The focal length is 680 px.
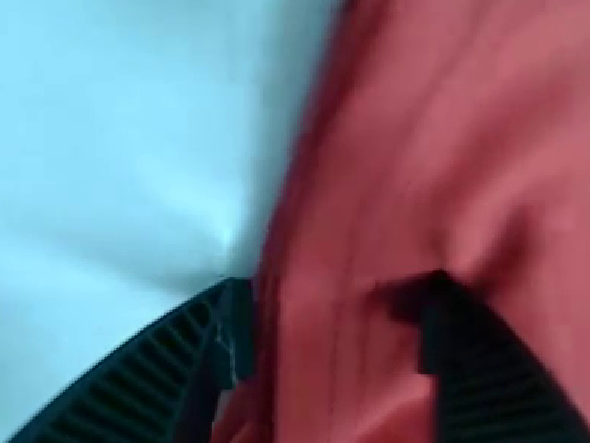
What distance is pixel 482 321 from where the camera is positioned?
113 millimetres

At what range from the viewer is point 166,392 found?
0.326ft

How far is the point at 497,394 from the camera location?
9.7 cm

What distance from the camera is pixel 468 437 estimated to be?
90 mm
